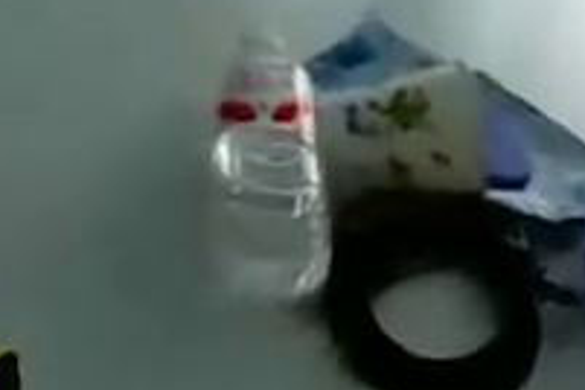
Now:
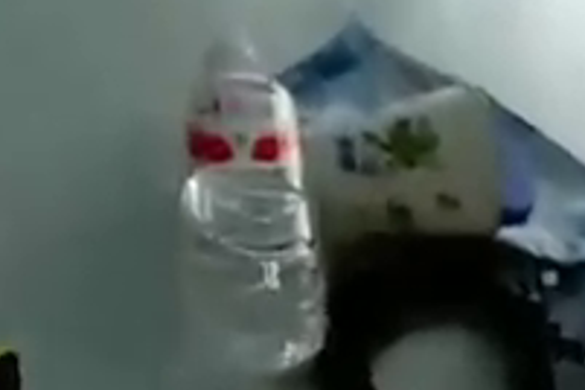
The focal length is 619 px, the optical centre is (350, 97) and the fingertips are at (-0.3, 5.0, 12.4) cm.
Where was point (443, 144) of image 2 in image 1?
[433, 108]
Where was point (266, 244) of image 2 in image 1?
[283, 184]
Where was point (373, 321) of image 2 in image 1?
[376, 268]
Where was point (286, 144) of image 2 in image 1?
[303, 109]
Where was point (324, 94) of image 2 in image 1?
[342, 80]
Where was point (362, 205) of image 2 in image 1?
[365, 163]
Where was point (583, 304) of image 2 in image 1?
[572, 257]
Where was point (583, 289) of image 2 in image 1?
[572, 244]
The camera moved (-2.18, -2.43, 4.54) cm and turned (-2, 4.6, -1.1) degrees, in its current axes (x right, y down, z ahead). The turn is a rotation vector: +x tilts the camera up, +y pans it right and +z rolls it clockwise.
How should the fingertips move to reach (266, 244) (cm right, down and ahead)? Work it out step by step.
In image 1: (283, 184)
Lens distortion: small
Without the rotation = (283, 184) rotated by (2, -4.6, 1.1) degrees = (231, 161)
Parallax in y = 161 - 244 = -83 px
Pixels from centre = 161 - 97 = 64 px
Depth = (focal length × move down - pixels from centre × move ahead) / parallax = (619 × (-2.43) - 64 × 4.54) / (-83) = (-1504.17 - 290.56) / (-83) = -1794.73 / (-83) = 21.6 cm
Right of the camera ≈ -3.0 cm
Down from the camera ≈ 5.3 cm
Offset = (right, down, depth) - fingertips = (-3.0, 5.3, 21.6) - (-0.3, 5.0, 12.4) = (-2.7, 0.3, 9.2) cm
Is that point where the fingertips would close? no
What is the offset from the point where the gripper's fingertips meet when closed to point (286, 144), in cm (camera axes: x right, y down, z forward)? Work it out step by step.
In image 1: (303, 109)
Lens distortion: small
Without the rotation = (303, 109) rotated by (2, -4.6, 1.1) degrees = (253, 86)
Parallax in y = 86 - 144 = -58 px
Pixels from centre = 86 - 97 = -11 px
Depth = (focal length × move down - pixels from centre × move ahead) / parallax = (619 × (-2.43) - (-11) × 4.54) / (-58) = (-1504.17 - (-49.94)) / (-58) = -1454.23 / (-58) = 25.1 cm
Right of the camera = (x - centre x) × depth / focal length = (286 - 350) × 25.1 / 619 = -2.6 cm
Down from the camera = (y - centre y) × depth / focal length = (144 - 97) × 25.1 / 619 = 1.9 cm
Offset = (right, down, depth) - fingertips = (-2.6, 1.9, 25.1) - (-0.3, 5.0, 12.4) = (-2.3, -3.1, 12.7) cm
Is that point where the fingertips would close? no
